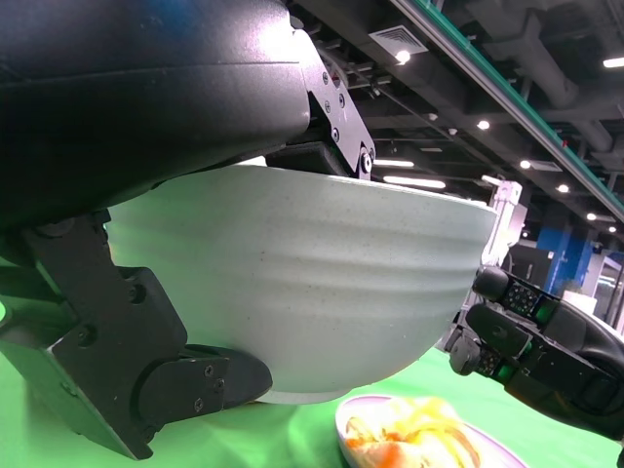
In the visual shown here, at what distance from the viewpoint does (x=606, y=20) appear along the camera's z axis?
3242mm

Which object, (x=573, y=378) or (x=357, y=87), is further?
(x=357, y=87)

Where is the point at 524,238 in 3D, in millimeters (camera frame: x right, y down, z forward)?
(3272, 55, 6036)

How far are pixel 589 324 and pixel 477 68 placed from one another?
420.9cm

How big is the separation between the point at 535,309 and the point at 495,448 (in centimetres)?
18.1

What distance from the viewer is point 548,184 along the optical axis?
5.809 m

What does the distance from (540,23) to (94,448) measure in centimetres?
447.0

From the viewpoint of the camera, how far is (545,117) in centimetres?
464.8

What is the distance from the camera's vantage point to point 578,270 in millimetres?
5934

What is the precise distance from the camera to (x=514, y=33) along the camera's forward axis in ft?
11.482

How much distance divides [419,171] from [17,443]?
629.3 cm

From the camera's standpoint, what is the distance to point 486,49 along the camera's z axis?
389.8 centimetres

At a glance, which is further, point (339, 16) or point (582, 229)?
point (582, 229)

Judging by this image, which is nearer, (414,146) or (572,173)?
(572,173)

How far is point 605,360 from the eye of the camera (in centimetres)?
26.4

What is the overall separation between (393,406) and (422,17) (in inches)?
149.24

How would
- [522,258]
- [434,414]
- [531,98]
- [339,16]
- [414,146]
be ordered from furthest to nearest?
[414,146]
[531,98]
[339,16]
[522,258]
[434,414]

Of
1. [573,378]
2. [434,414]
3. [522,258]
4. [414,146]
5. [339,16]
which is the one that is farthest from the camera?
[414,146]

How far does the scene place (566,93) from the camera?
4249mm

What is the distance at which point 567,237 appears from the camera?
5923 millimetres

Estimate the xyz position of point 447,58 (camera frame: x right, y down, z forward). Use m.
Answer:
(1.445, -1.972, 4.254)

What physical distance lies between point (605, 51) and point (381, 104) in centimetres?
265.3

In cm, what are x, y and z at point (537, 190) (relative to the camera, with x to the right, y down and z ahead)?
(344.8, -69.6, 595.6)
